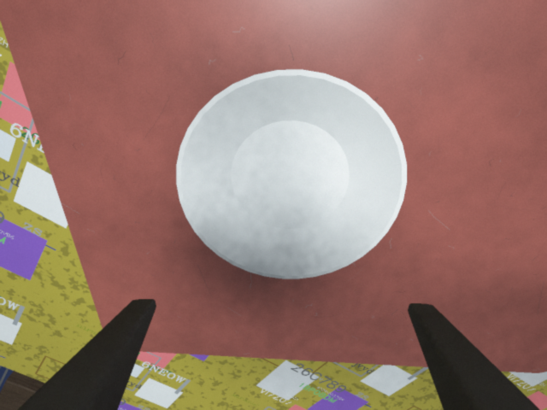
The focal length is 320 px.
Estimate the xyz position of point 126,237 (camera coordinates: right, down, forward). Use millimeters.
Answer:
(-122, 27, 268)

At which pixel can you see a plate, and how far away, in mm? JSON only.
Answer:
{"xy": [291, 173], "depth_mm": 230}

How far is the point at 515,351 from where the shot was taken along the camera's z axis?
0.31m

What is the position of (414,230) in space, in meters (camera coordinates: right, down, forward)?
(0.110, 0.020, 0.253)

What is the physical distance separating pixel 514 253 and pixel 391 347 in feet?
0.46

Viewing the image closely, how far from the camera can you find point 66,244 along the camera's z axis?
27.5cm

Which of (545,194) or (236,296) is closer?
(545,194)

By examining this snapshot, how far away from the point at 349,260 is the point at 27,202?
0.839 ft

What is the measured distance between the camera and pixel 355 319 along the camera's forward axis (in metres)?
0.30

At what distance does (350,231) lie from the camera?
0.24 m

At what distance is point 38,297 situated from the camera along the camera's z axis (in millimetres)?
307

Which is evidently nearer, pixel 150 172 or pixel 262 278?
pixel 150 172

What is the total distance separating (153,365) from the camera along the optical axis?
1.146 feet

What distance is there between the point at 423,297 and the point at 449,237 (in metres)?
0.07

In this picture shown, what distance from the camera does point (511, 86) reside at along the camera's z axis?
200 millimetres

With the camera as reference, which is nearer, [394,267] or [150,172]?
[150,172]

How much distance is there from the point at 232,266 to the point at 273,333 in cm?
9.0

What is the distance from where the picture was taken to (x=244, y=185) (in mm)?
236
